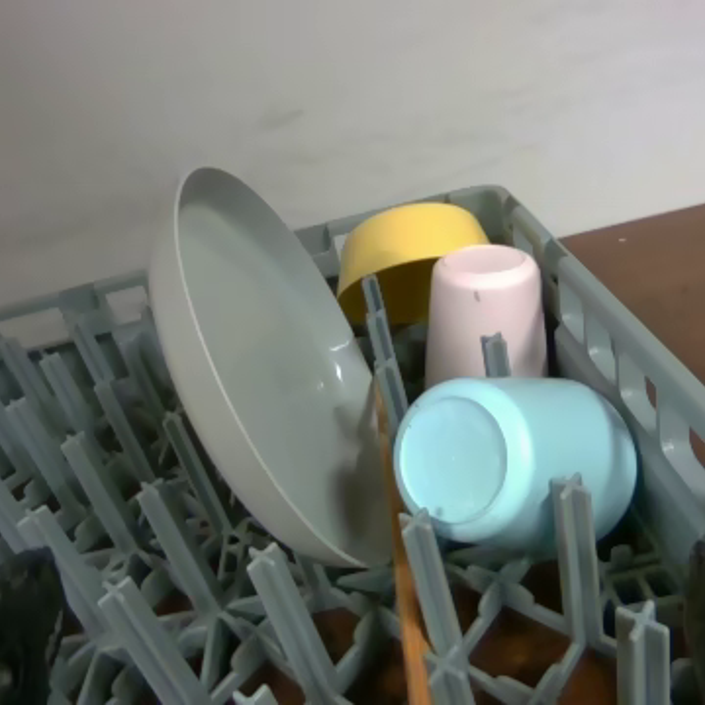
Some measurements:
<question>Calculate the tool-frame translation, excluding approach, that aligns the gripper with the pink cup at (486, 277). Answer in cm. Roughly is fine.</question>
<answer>6 centimetres right, 4 centimetres down</answer>
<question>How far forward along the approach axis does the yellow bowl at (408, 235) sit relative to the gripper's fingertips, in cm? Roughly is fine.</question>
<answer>32 centimetres</answer>
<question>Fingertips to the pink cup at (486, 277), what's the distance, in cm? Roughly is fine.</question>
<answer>25 centimetres</answer>
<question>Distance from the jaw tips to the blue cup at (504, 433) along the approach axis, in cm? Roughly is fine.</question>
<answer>11 centimetres</answer>
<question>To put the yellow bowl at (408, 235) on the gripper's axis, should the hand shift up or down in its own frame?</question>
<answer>down</answer>
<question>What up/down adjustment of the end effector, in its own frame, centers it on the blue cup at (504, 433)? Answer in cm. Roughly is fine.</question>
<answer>5 centimetres down</answer>
